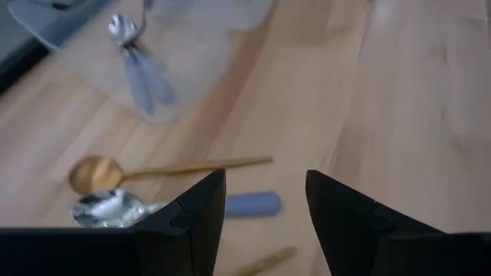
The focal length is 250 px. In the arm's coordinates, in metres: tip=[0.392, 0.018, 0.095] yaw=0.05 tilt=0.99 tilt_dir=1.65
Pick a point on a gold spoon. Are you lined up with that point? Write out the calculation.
Gold spoon: at (97, 172)
Where the gripper would land, going straight down: (267, 243)
Offset right in the picture ≈ -0.145 m
Offset up in the picture ≈ 0.055 m
Picture right, in the arm's axes = (cos(yaw), sin(yaw)) = (cos(0.05), sin(0.05)) = (0.999, 0.050)
Picture up, in the arm's axes = (-sin(yaw), cos(yaw)) = (-0.050, 0.999)
Move = offset right × picture right + offset up × picture up = -0.145 × (0.999, 0.050) + 0.055 × (-0.050, 0.999) = (-0.148, 0.048) m
Target = tip + move = (0.392, 0.018) + (-0.148, 0.048) = (0.244, 0.066) m
Length of the move = √((-0.148)² + 0.048²) = 0.156 m
Lined up (within 0.02 m)? 0.156 ≥ 0.02, so no
